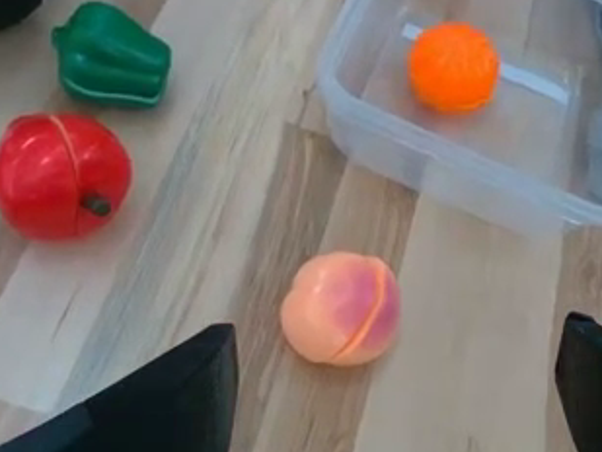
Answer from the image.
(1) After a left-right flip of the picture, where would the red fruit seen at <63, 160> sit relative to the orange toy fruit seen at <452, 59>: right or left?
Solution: right
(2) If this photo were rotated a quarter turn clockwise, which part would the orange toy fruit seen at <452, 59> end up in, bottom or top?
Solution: bottom
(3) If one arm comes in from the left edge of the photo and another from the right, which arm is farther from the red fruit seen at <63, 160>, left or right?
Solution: right
